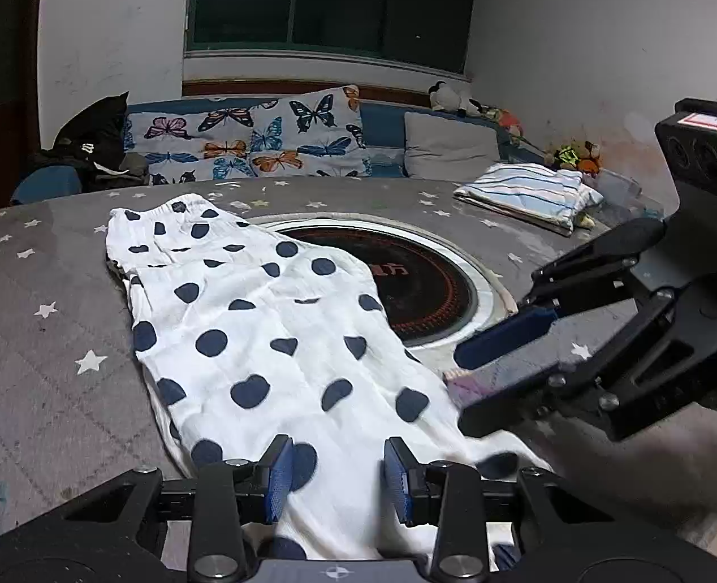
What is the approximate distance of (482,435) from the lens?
0.174 meters

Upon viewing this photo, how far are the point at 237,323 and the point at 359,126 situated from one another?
1951 millimetres

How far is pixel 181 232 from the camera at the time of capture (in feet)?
1.330

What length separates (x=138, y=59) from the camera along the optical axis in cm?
165.8

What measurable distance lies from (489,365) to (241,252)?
23.2cm

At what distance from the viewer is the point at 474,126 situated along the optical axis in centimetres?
227.4

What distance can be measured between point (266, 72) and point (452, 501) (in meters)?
2.729

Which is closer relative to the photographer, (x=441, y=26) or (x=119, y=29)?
(x=119, y=29)

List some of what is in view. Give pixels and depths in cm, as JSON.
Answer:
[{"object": "round black hotplate", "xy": [426, 291], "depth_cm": 38.4}, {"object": "grey star-patterned table", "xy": [25, 388], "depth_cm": 20.6}, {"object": "folded striped cloth", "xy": [528, 195], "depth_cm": 63.8}]

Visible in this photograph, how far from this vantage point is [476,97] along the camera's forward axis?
9.562 feet

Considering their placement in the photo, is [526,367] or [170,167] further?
[170,167]

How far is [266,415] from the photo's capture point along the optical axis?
0.635 ft

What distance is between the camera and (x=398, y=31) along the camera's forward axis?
2.677 meters

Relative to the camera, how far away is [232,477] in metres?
0.093

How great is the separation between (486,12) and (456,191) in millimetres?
2875

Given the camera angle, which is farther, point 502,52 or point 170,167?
point 502,52

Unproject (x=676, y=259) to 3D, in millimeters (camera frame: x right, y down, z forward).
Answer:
(152, -21, 158)

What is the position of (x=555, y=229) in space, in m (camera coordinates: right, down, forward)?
(0.310, -0.104, 0.605)
